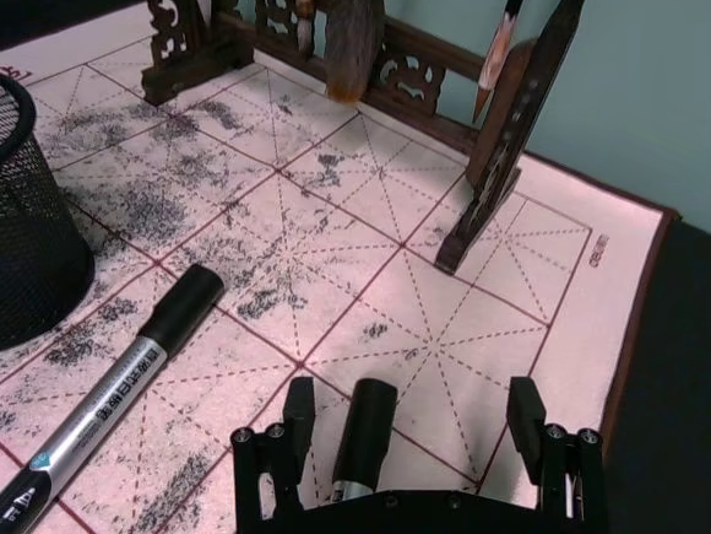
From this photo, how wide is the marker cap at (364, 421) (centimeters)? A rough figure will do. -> 2 cm or so.
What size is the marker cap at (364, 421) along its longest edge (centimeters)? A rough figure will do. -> I'd guess 4 cm.
